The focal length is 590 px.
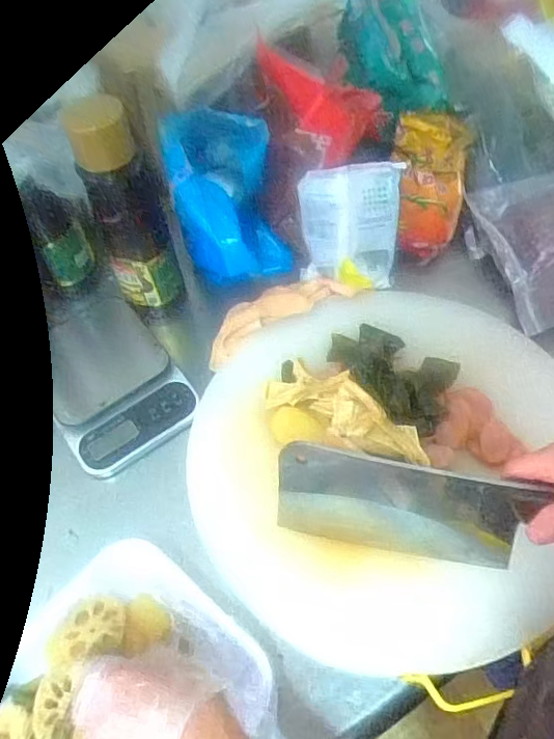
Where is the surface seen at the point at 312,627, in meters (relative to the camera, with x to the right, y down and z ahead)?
(0.033, 0.234, 0.539)

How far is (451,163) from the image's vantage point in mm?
754

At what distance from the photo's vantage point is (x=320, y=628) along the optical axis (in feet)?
1.762

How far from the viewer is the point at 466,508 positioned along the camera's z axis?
490 millimetres

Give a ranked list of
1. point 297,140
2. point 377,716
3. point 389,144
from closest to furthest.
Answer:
point 377,716, point 297,140, point 389,144

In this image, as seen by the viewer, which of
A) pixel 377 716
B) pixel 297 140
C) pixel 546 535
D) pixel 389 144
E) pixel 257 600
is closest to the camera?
pixel 546 535

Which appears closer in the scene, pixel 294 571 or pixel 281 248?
pixel 294 571

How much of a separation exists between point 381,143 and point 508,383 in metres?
0.336

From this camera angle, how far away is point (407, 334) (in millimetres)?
693

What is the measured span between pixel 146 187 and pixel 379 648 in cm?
50.4

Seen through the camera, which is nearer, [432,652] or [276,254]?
[432,652]

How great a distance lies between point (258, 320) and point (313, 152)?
0.664ft

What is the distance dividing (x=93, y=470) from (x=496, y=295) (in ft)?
1.731

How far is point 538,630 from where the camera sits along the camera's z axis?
498 millimetres

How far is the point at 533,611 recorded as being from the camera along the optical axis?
1.649ft

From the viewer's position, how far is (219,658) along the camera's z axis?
478mm

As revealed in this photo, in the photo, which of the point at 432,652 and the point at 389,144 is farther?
the point at 389,144

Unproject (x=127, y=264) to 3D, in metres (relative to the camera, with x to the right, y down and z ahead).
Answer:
(-0.165, -0.116, 0.652)

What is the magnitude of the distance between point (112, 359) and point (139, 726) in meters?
0.459

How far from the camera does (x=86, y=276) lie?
0.728 m

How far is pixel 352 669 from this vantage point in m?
0.514

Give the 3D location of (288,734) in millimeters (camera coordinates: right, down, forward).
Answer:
(10, 301, 489)

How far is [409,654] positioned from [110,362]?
475 millimetres
